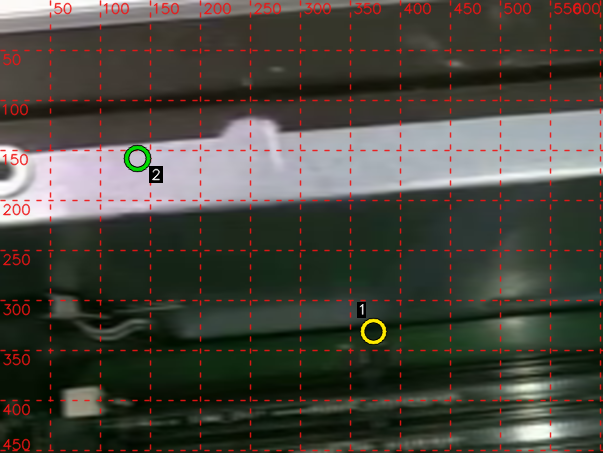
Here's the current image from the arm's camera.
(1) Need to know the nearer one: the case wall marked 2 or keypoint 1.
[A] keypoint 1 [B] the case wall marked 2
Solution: B
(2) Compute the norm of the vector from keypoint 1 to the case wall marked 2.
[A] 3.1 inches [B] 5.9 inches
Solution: B
